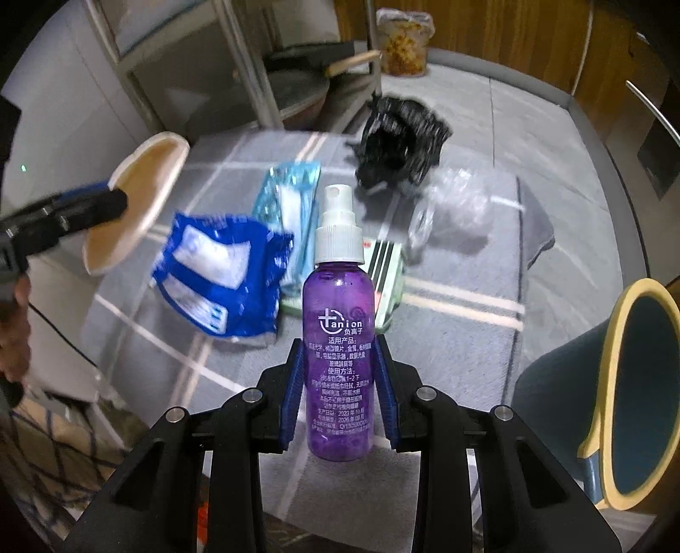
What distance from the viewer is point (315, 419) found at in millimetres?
101

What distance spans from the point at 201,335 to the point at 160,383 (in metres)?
0.07

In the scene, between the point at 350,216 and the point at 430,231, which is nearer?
the point at 350,216

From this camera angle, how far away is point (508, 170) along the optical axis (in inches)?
21.84

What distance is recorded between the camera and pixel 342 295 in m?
0.10

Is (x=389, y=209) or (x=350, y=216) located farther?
(x=389, y=209)

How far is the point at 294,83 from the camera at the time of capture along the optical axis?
16.96 inches

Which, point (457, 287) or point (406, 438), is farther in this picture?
point (457, 287)

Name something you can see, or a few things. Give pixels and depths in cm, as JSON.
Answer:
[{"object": "purple spray bottle", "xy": [339, 340], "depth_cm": 10.0}]

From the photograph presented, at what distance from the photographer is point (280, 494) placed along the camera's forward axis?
0.491ft

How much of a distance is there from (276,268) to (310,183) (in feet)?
0.43

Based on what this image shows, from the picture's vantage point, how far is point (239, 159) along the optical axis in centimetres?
32.0

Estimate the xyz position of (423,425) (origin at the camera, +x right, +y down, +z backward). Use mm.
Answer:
(25, 43, -67)

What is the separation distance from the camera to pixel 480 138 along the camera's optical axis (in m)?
0.62

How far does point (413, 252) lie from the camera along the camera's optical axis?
0.22 metres

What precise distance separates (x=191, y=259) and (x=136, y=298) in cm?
14.3

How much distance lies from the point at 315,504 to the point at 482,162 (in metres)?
0.76

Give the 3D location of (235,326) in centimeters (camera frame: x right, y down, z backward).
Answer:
(-7.8, 3.4, -18.2)
